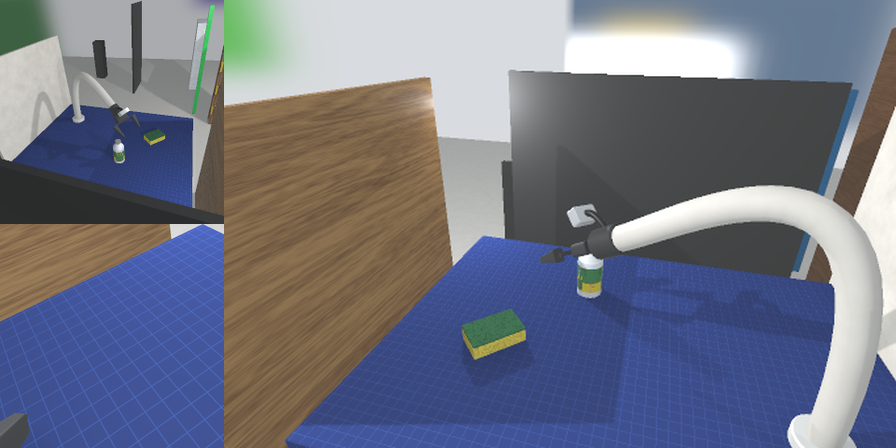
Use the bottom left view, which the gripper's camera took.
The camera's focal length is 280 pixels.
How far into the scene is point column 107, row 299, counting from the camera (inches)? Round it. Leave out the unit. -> 15
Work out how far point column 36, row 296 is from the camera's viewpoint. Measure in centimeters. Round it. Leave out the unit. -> 56
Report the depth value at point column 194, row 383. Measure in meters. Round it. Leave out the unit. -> 0.27
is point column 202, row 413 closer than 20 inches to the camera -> Yes
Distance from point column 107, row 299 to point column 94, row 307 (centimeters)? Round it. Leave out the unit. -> 2
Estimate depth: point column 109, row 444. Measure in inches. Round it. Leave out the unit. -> 10
